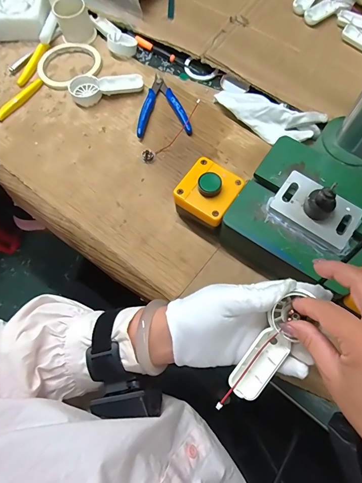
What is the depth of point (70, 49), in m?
0.510
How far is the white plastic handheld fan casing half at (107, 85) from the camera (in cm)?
49.7
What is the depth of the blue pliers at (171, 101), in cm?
49.3
